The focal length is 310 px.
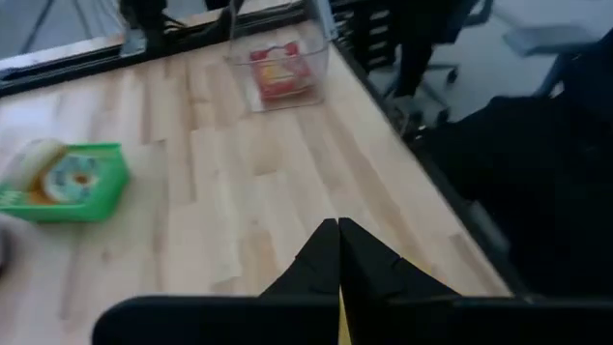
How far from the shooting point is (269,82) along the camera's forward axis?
1.859 feet

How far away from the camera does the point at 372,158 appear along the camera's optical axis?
471mm

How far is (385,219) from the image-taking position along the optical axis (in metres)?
0.405

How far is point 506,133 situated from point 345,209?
532 millimetres

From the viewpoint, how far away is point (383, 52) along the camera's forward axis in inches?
33.84

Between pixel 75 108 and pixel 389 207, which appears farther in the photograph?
pixel 75 108

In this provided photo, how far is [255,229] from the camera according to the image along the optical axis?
41.3 cm

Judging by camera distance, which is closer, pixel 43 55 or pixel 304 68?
pixel 304 68

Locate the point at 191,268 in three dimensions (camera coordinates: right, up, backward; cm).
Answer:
(-14.2, -11.8, -38.6)

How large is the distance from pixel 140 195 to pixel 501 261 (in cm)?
49.0

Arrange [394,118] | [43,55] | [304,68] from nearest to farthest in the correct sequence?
[394,118] < [304,68] < [43,55]

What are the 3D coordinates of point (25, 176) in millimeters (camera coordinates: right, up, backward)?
(-358, -5, -399)

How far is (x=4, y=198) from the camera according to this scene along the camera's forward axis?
41.6cm

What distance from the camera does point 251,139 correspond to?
1.708 feet

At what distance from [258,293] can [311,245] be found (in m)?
0.307

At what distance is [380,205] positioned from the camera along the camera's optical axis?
41.9cm

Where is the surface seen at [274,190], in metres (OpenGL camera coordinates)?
(-0.046, -0.026, -0.451)

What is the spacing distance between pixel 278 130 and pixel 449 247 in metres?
0.312

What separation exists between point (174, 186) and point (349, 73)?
382 mm

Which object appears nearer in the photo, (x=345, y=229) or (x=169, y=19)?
(x=345, y=229)

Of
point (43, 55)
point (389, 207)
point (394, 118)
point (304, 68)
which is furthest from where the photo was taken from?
point (43, 55)

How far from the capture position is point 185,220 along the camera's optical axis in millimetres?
432

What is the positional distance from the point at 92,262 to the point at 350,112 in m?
0.438
